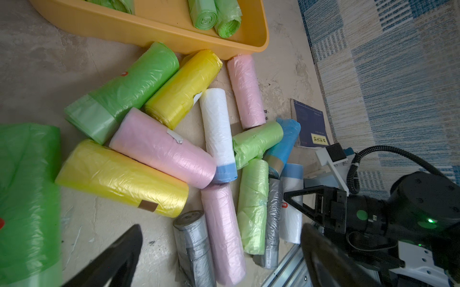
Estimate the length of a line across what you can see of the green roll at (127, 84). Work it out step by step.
Actual size ≈ 14.0 cm
Endpoints: (80, 130), (167, 47)
Size in the image = √((167 − 80)² + (130 − 47)²) = 120 px
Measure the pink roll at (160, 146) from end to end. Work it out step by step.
Actual size ≈ 12.6 cm
Endpoints: (120, 126), (214, 173)
Size in the image = √((214 − 120)² + (173 − 126)²) = 105 px
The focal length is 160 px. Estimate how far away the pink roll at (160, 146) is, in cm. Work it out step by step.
Distance = focal length × actual size / size in the image = 160 × 12.6 / 105 = 19.2 cm
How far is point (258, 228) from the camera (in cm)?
26.5
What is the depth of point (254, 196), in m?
0.276
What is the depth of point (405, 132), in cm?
49.8
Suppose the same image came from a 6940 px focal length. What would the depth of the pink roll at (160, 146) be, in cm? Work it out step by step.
Distance = focal length × actual size / size in the image = 6940 × 12.6 / 105 = 832.8 cm
